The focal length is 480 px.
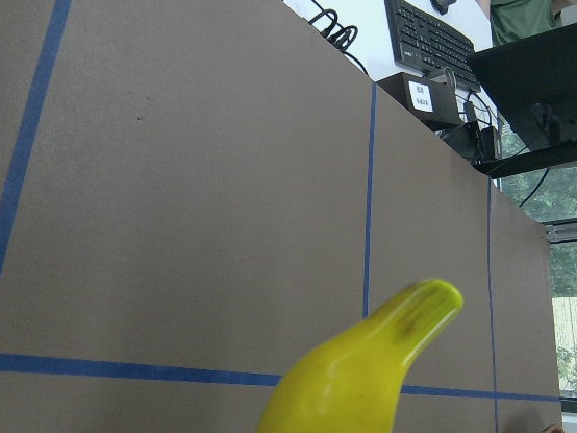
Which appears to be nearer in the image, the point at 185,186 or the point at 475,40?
the point at 185,186

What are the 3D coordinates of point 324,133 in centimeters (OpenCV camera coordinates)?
(4.2, -9.7, 55.9)

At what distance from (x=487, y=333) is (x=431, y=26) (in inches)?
26.97

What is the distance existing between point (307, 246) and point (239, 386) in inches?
6.29

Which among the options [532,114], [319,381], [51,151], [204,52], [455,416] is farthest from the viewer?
[532,114]

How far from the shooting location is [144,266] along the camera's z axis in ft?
1.188

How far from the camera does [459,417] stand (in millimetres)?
706

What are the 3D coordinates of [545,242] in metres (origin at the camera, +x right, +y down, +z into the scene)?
(0.631, 0.064, 1.186)

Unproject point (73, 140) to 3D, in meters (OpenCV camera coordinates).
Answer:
(-0.149, -0.053, 0.335)

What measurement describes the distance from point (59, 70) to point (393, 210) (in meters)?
0.445

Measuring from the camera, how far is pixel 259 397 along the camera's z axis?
427 millimetres

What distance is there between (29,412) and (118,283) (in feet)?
0.311

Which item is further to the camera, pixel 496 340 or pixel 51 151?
pixel 496 340

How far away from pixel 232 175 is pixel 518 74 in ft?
2.238

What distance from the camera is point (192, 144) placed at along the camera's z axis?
1.353 ft

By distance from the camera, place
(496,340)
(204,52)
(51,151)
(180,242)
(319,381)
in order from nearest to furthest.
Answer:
(319,381)
(51,151)
(180,242)
(204,52)
(496,340)

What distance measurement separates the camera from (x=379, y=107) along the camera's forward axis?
66.5 cm

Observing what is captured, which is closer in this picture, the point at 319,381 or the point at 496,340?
the point at 319,381

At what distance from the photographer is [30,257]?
11.96 inches

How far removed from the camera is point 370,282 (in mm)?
584

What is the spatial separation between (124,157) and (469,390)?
2.081 feet

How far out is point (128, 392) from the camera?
339 mm

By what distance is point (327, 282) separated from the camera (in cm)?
52.2
